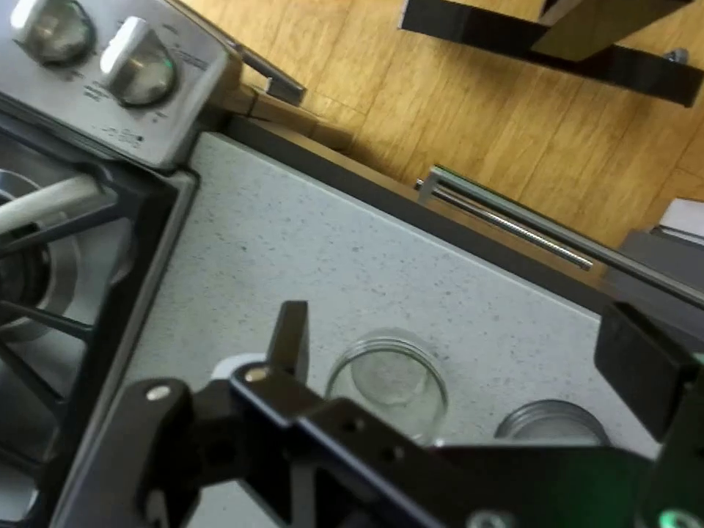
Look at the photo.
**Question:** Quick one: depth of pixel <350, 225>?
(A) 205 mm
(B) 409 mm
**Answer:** B

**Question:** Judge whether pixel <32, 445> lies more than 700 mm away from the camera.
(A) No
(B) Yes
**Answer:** A

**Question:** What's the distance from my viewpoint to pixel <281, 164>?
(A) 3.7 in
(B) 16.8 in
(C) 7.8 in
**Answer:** B

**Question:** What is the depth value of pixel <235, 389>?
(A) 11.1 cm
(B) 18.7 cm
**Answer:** A

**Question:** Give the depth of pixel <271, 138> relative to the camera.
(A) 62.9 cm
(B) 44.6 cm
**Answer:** B

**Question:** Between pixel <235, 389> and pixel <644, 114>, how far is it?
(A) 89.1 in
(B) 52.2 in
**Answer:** B

